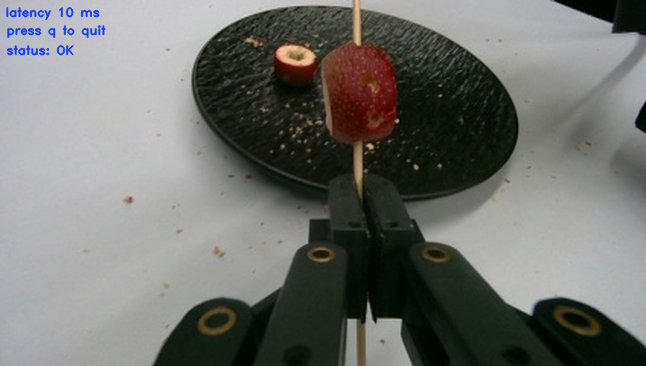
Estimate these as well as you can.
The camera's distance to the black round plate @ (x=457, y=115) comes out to 8.7 inches.
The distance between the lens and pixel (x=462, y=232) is 6.8 inches.
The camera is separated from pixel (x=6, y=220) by 5.8 inches.
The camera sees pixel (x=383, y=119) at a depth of 3.2 inches.
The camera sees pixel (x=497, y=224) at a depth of 7.1 inches.
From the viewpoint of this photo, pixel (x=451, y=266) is 2.6 inches away.
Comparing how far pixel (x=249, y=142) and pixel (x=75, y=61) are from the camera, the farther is pixel (x=75, y=61).
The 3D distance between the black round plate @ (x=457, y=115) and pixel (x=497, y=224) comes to 3.1 inches.
